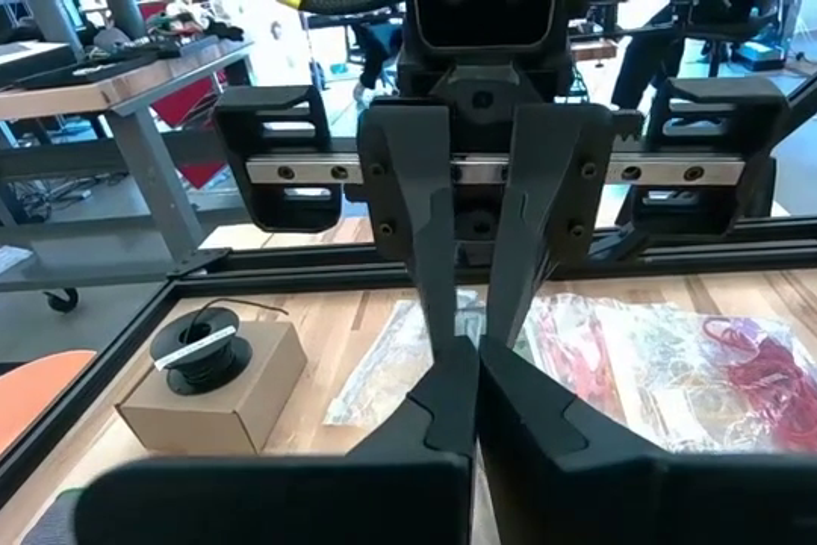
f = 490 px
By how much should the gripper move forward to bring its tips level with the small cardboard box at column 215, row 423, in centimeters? 20.8 cm.
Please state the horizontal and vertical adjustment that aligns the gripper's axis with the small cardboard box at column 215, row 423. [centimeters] 17.3 cm to the left, 17.1 cm down.
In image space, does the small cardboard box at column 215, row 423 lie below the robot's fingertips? Yes.
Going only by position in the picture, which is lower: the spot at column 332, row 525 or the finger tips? The spot at column 332, row 525.
